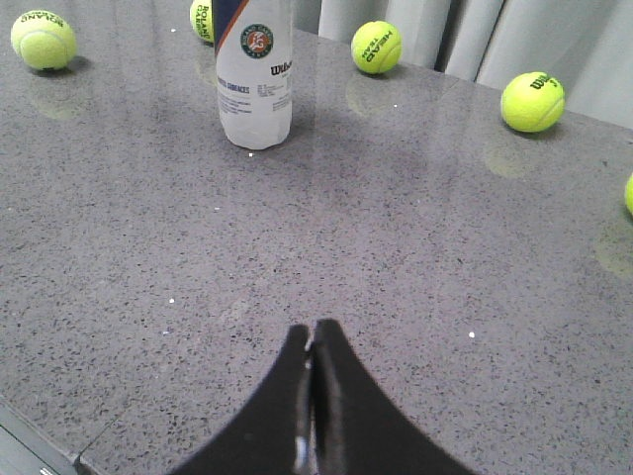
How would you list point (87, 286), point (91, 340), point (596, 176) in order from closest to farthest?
point (91, 340)
point (87, 286)
point (596, 176)

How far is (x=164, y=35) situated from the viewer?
0.708 meters

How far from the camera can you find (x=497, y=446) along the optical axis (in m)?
0.286

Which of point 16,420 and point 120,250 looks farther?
point 120,250

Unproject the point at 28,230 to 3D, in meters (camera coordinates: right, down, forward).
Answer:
(-0.225, 0.003, 0.387)

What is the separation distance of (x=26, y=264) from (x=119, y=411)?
0.486 ft

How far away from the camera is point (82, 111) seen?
528mm

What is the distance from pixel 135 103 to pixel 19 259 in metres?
0.249

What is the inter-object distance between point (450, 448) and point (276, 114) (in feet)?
1.079

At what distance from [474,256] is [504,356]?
97 mm

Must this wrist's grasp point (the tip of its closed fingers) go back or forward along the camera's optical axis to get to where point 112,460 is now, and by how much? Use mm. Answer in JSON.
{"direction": "forward", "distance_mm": 146}

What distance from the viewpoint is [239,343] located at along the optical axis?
0.324m

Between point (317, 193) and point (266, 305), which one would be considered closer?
point (266, 305)

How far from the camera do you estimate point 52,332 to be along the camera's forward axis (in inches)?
12.56

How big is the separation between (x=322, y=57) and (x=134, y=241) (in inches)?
16.89

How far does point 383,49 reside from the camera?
63.4cm

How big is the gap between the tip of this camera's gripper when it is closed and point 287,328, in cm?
22.3

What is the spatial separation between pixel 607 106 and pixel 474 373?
487 millimetres

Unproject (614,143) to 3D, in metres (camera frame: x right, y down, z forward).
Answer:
(0.353, -0.096, 0.576)

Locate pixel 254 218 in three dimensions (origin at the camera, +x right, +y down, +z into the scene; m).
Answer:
(-0.051, -0.007, 0.420)

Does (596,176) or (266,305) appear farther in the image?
(596,176)

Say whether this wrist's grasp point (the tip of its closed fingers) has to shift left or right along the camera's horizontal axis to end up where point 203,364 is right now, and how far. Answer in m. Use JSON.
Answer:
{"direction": "left", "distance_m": 0.073}

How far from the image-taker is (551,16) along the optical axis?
0.603 meters

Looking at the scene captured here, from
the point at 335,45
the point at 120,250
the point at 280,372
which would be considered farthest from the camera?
the point at 335,45

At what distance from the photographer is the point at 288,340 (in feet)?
0.335

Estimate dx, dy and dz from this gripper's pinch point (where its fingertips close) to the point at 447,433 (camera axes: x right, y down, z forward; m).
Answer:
(0.076, 0.090, 0.172)

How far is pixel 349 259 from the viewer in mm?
392
